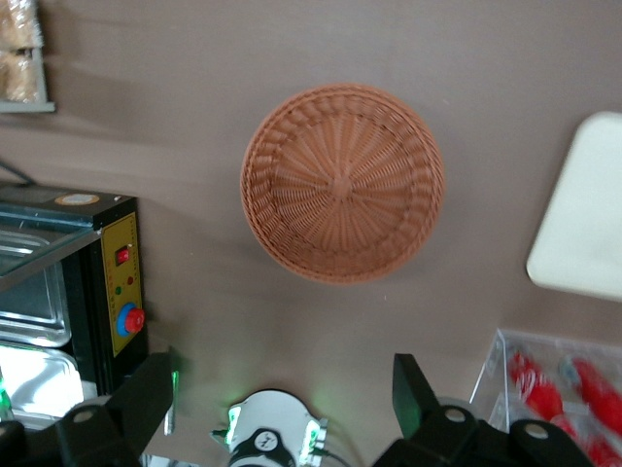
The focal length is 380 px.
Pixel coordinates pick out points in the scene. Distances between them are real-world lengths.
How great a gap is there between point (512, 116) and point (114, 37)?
60.0 centimetres

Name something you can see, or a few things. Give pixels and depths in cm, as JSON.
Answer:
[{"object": "empty basket", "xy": [342, 183], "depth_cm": 58.7}]

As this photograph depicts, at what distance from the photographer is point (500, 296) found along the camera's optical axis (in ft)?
2.09

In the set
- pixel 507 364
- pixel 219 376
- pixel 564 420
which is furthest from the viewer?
pixel 219 376

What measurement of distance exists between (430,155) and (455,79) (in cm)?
11.8

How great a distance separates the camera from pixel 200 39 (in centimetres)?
55.0

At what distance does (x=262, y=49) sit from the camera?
54.5 cm

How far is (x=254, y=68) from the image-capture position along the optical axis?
556 mm

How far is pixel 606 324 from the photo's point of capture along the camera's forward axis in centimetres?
63.3

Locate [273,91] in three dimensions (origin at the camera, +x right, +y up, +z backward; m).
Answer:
(-0.060, 0.220, -0.564)

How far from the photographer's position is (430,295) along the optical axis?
2.133 ft

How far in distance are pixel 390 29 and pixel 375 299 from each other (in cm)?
42.1

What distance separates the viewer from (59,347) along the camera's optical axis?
24.86 inches

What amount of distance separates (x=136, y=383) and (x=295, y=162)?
49.2 cm

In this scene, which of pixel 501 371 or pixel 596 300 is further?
pixel 501 371

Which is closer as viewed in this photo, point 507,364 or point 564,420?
point 564,420

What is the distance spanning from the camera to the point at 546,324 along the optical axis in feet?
2.12

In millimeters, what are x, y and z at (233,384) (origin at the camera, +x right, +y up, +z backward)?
(-163, -297, -765)
